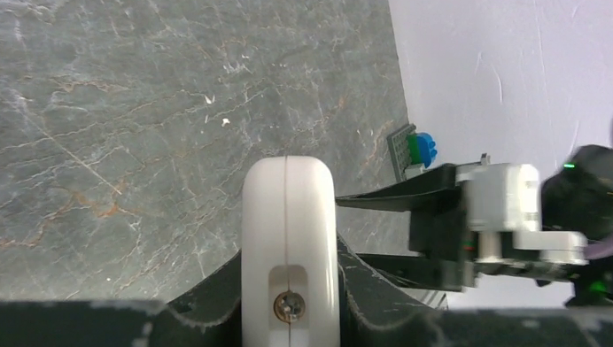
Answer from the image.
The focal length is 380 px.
Q: If I'm looking through this camera, how far away is pixel column 488, row 236? Roughly is fine.
A: approx. 24 cm
Q: If I'm looking through this camera, how far away is pixel column 304, row 175? Roughly is fine.
A: approx. 8 cm
Q: If I'm looking through this camera, how far away is pixel column 125, row 73? Roughly is fine.
A: approx. 27 cm
Q: If I'm looking through this camera, how far away is pixel column 424, row 105? Roughly is fine.
A: approx. 78 cm
Q: If I'm looking through this camera, how far away is pixel column 55, row 98? Roughly is fine.
A: approx. 23 cm
Q: If I'm looking through this camera, how far away is pixel column 594, row 113? Roughly is fine.
A: approx. 64 cm
